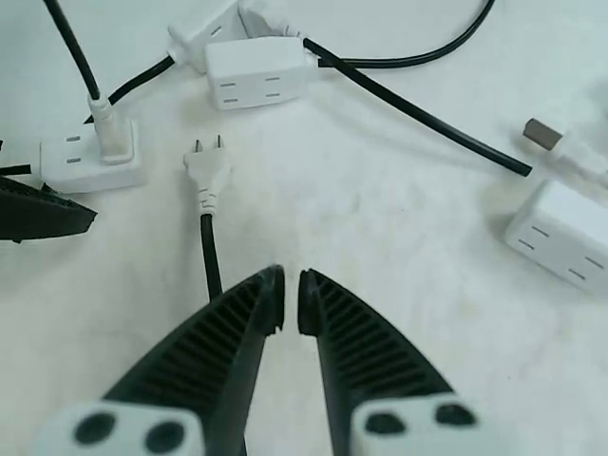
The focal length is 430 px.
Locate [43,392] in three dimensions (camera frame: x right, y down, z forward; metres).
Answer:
(-0.120, 0.073, 0.190)

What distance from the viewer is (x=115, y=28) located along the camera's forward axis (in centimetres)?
25.4

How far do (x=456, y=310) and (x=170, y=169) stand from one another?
0.504 feet

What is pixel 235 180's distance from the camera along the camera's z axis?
214 millimetres

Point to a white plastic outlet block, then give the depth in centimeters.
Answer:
(86, 163), 20.0 centimeters

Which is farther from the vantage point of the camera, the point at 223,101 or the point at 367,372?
the point at 223,101

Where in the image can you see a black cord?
(208, 176)

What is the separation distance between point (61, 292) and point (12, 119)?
0.358ft

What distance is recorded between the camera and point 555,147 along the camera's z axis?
0.658ft

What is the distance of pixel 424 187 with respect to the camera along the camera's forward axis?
20.2 centimetres

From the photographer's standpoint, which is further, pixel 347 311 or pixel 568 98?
pixel 568 98

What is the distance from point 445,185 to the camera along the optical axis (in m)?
0.202

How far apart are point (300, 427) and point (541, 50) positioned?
0.215 m

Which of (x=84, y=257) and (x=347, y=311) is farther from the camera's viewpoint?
(x=84, y=257)

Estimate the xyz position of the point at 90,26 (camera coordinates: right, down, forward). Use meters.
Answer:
(-0.133, -0.121, 0.256)

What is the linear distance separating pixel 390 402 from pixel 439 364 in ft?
0.348

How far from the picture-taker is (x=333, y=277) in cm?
19.3

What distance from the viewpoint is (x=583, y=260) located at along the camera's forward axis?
0.170m

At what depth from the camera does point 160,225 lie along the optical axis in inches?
8.28
